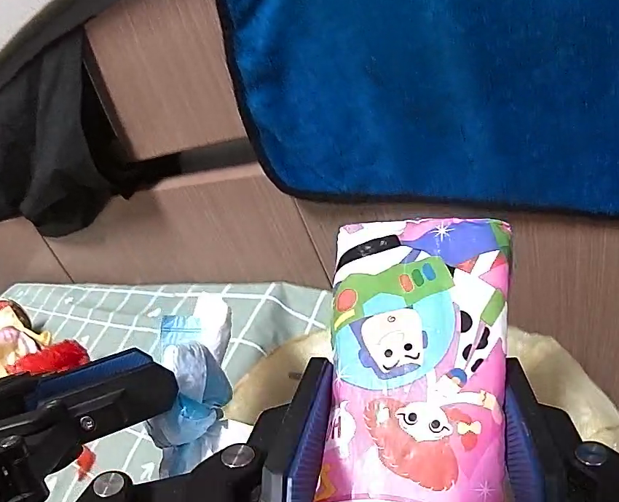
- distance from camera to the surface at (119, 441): 308 mm
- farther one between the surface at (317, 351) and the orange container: not visible
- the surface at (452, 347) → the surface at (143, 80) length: 302 mm
